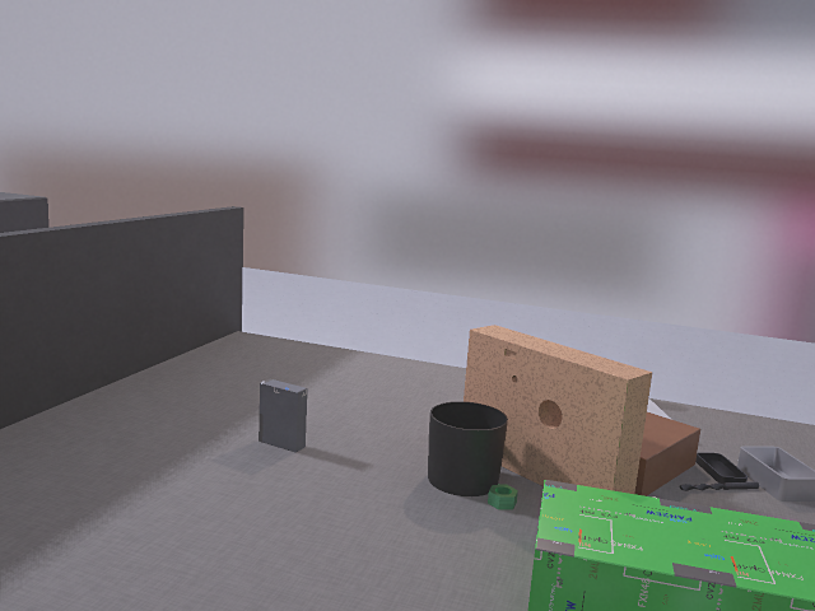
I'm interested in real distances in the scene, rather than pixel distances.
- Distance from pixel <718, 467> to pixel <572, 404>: 23.8 cm
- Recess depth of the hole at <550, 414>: 1.7 cm
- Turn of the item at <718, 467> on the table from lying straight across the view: 85 deg
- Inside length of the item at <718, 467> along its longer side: 6.1 cm
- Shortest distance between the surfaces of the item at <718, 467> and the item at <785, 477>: 1.0 cm
